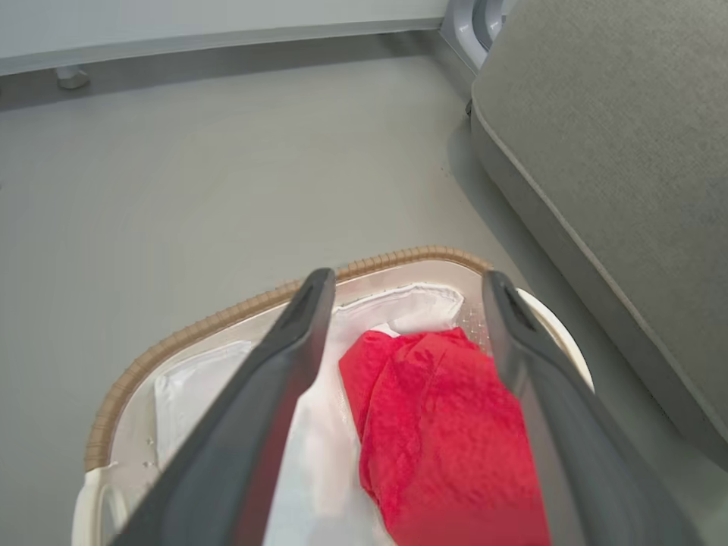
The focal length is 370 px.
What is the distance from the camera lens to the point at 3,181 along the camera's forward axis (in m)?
0.423

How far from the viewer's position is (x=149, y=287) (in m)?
0.398

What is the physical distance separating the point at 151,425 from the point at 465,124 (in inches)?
22.54

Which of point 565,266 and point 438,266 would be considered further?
point 565,266

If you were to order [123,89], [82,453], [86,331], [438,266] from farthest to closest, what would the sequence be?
1. [123,89]
2. [86,331]
3. [82,453]
4. [438,266]

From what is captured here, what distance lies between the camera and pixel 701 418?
320mm

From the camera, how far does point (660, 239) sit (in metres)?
0.290

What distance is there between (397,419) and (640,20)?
0.367 meters

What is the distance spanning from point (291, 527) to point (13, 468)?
242 mm

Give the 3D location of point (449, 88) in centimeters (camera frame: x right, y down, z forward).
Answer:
(15.1, -32.5, 62.5)

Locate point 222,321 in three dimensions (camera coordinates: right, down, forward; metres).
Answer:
(-0.088, 0.030, 0.243)

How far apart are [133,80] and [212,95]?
10.7cm

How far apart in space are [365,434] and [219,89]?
50.2cm

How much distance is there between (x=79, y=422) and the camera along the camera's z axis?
33.9 cm

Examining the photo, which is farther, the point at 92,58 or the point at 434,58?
the point at 434,58

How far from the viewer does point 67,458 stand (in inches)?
12.86

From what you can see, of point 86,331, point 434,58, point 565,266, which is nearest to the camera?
point 86,331

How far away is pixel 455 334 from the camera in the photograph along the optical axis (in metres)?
0.313

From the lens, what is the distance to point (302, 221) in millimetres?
461

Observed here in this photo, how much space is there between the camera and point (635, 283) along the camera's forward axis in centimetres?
32.5

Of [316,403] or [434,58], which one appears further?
[434,58]

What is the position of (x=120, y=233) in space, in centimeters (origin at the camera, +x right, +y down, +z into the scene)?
(-26.2, -4.4, 41.9)

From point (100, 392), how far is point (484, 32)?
0.731 metres
